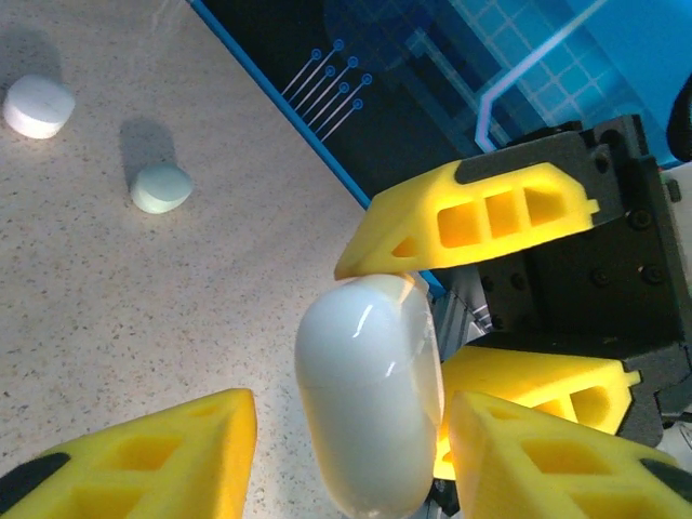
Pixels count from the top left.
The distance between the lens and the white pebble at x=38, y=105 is 13.0 in.
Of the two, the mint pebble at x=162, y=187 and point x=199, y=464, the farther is the mint pebble at x=162, y=187.
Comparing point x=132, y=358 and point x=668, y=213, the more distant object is point x=132, y=358.
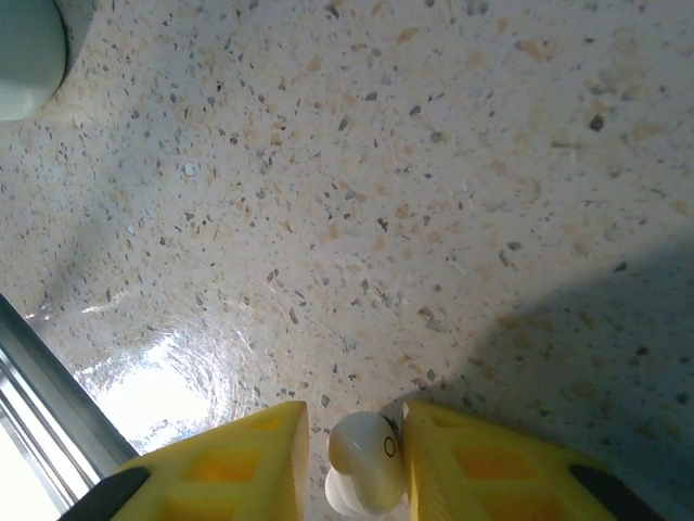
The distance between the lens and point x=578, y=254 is 2.6 in.
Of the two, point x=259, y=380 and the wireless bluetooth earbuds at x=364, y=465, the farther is point x=259, y=380.
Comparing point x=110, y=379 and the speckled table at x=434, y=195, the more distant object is point x=110, y=379.
